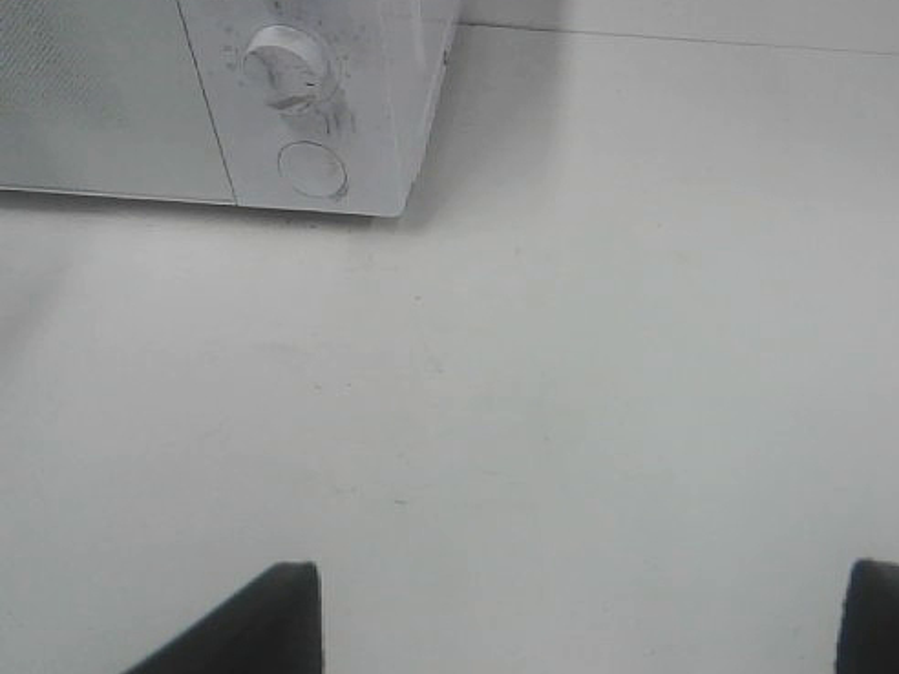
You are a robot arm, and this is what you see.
**If a hook dragged the power knob horizontally until it reached the nearer side edge of the picture, would it move right or left?**
left

**A puck slides from the power knob horizontally toward the right border of the image. Will it go over the image's central vertical line?**
yes

**Trimming one side off the image so that the round button near (311, 165) stays in, which side goes, the left or right?**
right

